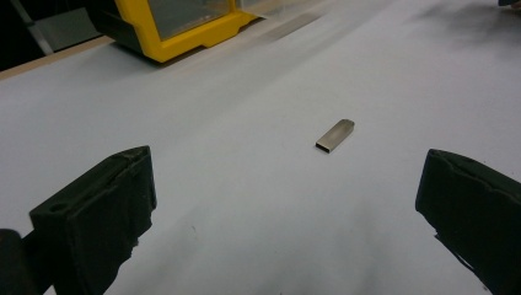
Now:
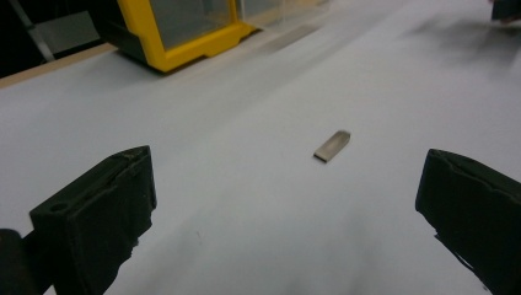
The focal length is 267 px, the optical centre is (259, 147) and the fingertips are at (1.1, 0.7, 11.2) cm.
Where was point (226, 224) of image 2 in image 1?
[225, 219]
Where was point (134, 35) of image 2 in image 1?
[129, 24]
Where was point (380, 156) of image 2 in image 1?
[385, 146]
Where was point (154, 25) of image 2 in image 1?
[148, 13]
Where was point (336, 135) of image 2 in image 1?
[340, 123]
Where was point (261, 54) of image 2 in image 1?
[261, 43]
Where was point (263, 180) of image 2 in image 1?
[263, 172]
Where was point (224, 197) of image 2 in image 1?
[222, 191]
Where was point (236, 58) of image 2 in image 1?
[235, 48]
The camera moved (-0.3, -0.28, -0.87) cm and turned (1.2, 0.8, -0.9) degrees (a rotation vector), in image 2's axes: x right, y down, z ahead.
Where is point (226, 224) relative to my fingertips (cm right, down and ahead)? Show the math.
Match in image 1: (225, 219)
Lens distortion: small
Without the rotation = (225, 219) rotated by (-1.2, -0.8, 0.9) degrees = (220, 225)
Disparity in x = 220 - 226 = -6 px, too small to triangulate
Depth ~ 16.7 cm
Right of the camera = (x - centre x) * depth / focal length = (226 - 259) * 16.7 / 267 = -2.1 cm
Down from the camera = (y - centre y) * depth / focal length = (224 - 147) * 16.7 / 267 = 4.8 cm
Offset = (right, down, depth) - fingertips = (-2.1, 4.8, 16.7) - (1.1, 0.7, 11.2) = (-3.2, 4.1, 5.5) cm
Between the fingers? no
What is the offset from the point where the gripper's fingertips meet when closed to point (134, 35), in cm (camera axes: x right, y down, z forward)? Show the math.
Match in image 1: (129, 24)
Lens distortion: small
Without the rotation = (129, 24) rotated by (-1.2, -0.8, 0.9) degrees = (128, 28)
Disparity in y = 28 - 35 = -7 px, too small to triangulate
Depth ~ 28.9 cm
Right of the camera ~ -13.6 cm
Down from the camera ~ -12.3 cm
Offset = (right, down, depth) - fingertips = (-13.6, -12.3, 28.9) - (1.1, 0.7, 11.2) = (-14.7, -13.0, 17.7) cm
Between the fingers? no
